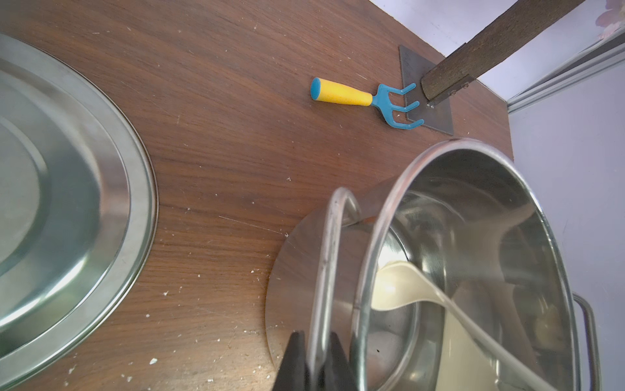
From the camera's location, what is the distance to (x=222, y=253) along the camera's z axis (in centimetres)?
23.6

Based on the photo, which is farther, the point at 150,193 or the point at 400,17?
the point at 400,17

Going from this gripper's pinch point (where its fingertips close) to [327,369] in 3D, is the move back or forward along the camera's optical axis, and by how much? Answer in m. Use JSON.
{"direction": "back", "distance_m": 0.023}

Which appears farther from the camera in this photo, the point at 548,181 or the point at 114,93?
the point at 548,181

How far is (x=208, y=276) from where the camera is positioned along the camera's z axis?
0.23 meters

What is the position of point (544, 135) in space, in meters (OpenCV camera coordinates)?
(0.681, -0.198, 0.642)

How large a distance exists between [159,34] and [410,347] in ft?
1.60

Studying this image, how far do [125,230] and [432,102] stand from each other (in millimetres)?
530

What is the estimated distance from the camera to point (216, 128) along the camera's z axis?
0.26m

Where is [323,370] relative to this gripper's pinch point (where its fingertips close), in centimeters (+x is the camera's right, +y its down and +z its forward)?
(0.3, 0.0, -2.3)

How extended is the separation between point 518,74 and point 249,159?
2.651 ft

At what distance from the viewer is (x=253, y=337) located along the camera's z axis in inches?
9.29

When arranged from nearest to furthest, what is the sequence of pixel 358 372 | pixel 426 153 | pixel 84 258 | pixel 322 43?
pixel 358 372 → pixel 426 153 → pixel 84 258 → pixel 322 43

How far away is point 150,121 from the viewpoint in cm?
22.5

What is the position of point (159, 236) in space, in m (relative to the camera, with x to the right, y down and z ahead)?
(-0.148, 0.027, 0.212)

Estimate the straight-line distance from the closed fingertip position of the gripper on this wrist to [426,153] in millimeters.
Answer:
115

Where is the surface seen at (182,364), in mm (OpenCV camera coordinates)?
(-121, 137, 203)

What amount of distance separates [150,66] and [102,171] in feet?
0.39

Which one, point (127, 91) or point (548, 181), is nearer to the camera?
point (127, 91)

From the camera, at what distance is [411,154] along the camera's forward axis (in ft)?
1.38

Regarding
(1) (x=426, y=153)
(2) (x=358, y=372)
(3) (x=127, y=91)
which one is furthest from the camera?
(3) (x=127, y=91)

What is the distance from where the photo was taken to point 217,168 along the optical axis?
9.77 inches

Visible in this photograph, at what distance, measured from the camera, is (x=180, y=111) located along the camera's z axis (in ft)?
0.79

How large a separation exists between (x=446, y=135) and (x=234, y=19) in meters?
0.46

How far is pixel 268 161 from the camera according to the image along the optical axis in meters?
0.28

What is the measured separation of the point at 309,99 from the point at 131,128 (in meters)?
0.22

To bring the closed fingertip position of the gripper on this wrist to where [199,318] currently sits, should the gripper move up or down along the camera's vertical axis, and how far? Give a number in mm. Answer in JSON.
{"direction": "down", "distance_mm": 53}
